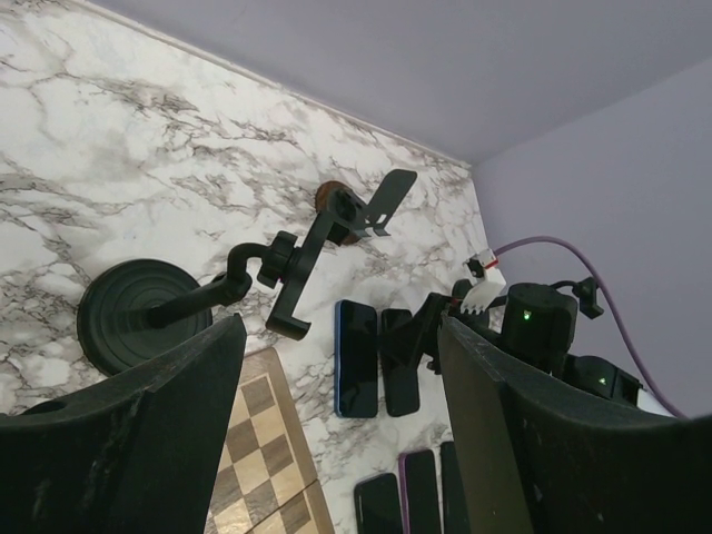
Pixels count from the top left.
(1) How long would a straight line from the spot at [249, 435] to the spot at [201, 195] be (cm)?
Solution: 24.9 cm
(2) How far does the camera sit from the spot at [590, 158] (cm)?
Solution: 85.8 cm
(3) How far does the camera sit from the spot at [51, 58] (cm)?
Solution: 38.5 cm
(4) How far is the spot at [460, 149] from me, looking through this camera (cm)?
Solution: 92.7 cm
